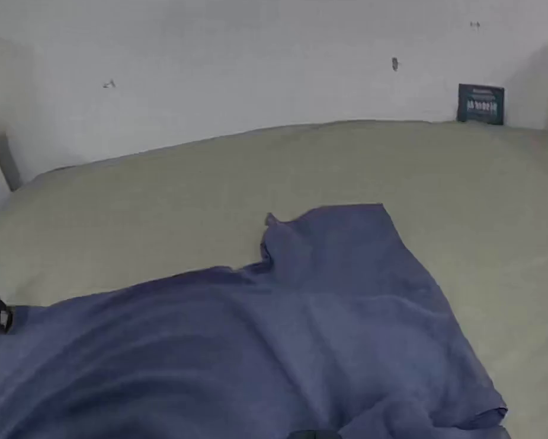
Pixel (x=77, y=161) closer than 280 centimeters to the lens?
yes
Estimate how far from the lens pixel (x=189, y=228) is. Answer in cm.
53.5 centimeters
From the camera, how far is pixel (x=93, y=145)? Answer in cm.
121.7 centimeters
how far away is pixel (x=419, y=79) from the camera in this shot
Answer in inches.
39.1 inches
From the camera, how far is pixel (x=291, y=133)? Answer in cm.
97.9 centimeters
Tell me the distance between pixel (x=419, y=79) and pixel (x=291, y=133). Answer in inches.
18.3 inches
